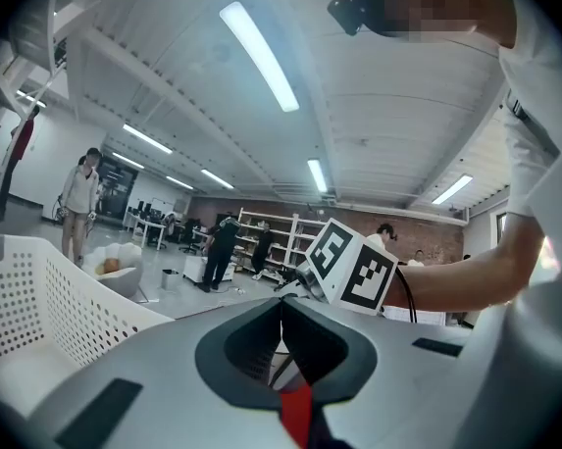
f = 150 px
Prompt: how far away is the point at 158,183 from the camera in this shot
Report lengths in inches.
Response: Approx. 175in.

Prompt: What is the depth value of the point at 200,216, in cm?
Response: Approx. 543cm.

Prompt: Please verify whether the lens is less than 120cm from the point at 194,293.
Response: No.

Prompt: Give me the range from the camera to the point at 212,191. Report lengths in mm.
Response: Approx. 5436mm.

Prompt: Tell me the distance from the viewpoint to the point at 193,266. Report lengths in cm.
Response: Approx. 256cm.

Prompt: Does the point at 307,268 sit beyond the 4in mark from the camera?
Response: Yes.

